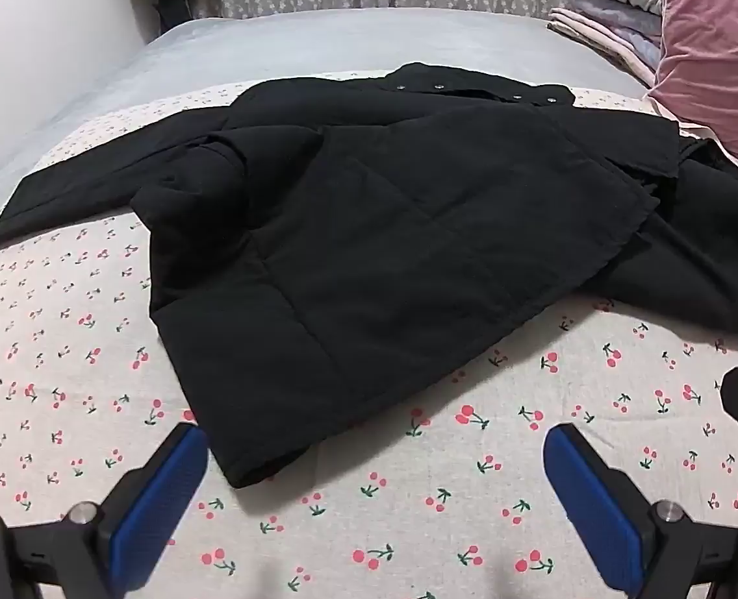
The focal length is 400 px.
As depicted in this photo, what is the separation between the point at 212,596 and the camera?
0.148 meters

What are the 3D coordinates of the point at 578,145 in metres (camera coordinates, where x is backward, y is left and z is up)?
(-0.256, -0.158, 0.120)

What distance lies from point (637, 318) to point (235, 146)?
0.311 m

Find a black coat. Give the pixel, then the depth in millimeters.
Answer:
[390,232], 249 millimeters

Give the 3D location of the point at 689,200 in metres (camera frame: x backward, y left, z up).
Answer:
(-0.240, -0.262, 0.088)

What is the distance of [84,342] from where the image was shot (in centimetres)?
25.8

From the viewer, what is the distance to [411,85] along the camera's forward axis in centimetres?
46.6

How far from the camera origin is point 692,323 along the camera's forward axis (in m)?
0.232

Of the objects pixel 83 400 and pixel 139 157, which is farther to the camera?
pixel 139 157

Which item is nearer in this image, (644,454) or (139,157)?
(644,454)

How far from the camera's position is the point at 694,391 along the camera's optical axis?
19.4 centimetres

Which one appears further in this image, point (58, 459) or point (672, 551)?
point (58, 459)

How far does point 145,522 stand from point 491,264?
0.215 metres

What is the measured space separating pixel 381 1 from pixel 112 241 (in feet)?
6.247

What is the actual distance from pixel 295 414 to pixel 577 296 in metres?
0.200

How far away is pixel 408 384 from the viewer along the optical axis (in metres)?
0.196

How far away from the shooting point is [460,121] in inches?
11.15

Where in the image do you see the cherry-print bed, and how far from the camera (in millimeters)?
(390, 588), 151 millimeters

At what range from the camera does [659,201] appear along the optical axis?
22.9cm
